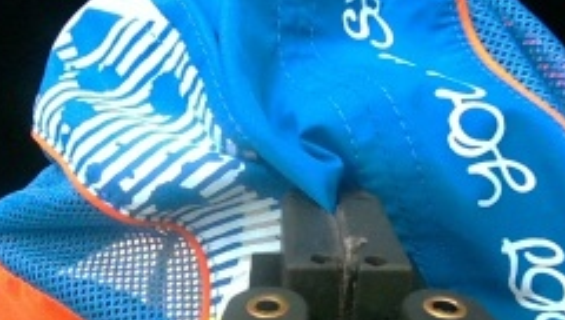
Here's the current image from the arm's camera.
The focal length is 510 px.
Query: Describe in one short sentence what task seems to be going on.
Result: The gripper seems to be picking up or holding a blue fabric item by a fold.
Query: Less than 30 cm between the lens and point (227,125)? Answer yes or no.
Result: yes
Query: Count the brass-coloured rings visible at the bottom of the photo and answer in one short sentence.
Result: There are two brass-coloured rings.
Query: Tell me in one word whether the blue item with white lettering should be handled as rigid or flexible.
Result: Flexible
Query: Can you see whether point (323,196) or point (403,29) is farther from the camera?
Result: point (403,29)
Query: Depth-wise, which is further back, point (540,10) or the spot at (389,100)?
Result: point (540,10)
